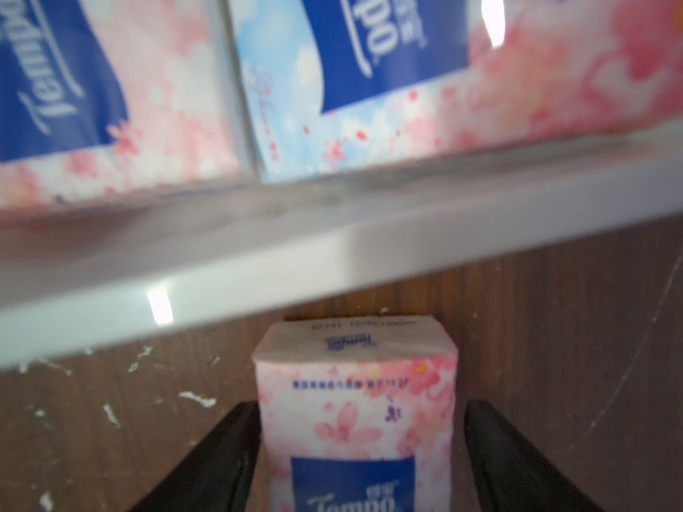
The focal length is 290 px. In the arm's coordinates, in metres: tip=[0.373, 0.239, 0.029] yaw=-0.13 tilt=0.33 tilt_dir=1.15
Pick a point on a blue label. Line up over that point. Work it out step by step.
Blue label: pixel (353, 482)
Where the gripper would land: (360, 422)
Offset right in the image ~ -0.004 m
Offset up in the image ~ -0.002 m
Image right, in the arm's axes = (cos(yaw), sin(yaw)) = (cos(-0.13), sin(-0.13)) = (0.992, -0.130)
Image up, in the arm's axes = (-sin(yaw), cos(yaw)) = (0.130, 0.992)
Move = offset right * image right + offset up * image up = -0.004 * (0.992, -0.130) + (-0.002) * (0.130, 0.992) = (-0.004, -0.001) m
Target = tip + move = (0.373, 0.239) + (-0.004, -0.001) = (0.369, 0.238) m
Length of the move = sqrt((-0.004)**2 + (-0.001)**2) = 0.004 m
Already lined up (within 0.02 m)? 0.004 < 0.02, so yes
